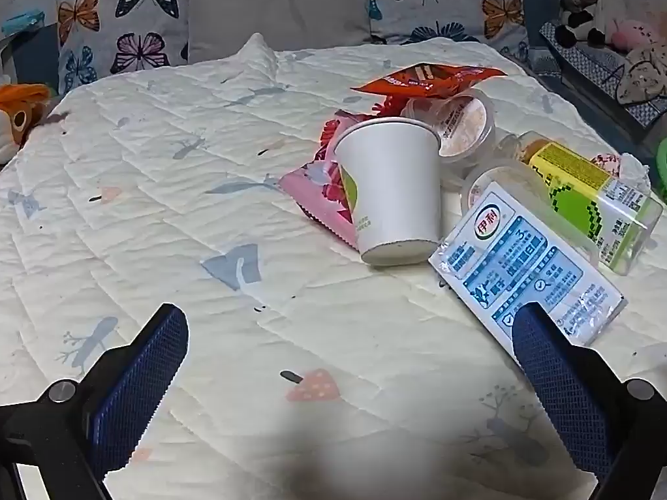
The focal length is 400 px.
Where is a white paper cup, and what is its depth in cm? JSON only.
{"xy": [388, 158], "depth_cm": 25.6}
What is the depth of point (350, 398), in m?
0.202
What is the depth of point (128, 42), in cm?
108.7
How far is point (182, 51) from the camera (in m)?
1.175
